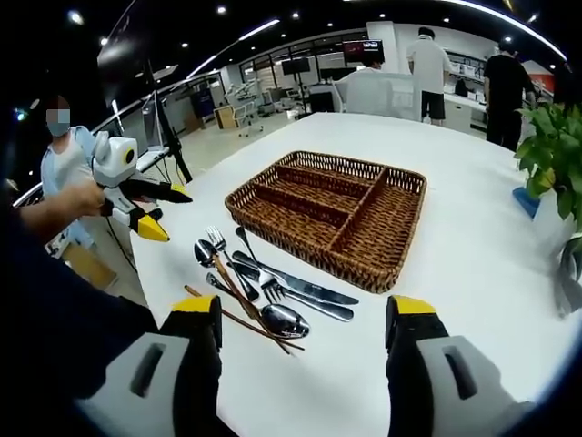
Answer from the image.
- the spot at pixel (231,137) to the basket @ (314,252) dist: 4.1 metres
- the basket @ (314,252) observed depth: 0.3 metres
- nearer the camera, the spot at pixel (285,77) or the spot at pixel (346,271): the spot at pixel (346,271)
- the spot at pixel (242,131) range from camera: 3.9 metres
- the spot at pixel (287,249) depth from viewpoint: 0.3 metres
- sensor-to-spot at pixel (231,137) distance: 3.7 metres
